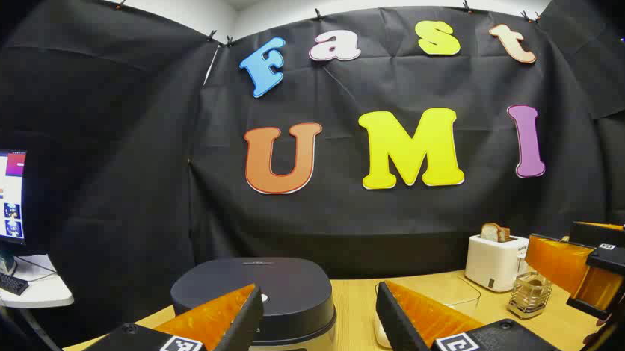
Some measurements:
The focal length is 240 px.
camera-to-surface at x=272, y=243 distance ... 0.80 meters
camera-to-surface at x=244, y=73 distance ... 1.02 meters
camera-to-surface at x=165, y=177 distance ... 0.84 meters
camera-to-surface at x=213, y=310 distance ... 0.10 meters
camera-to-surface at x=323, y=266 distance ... 0.75 meters
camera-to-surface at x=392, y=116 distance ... 0.75 meters
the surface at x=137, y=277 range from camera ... 0.64 meters
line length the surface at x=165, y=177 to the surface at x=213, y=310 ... 0.93 meters
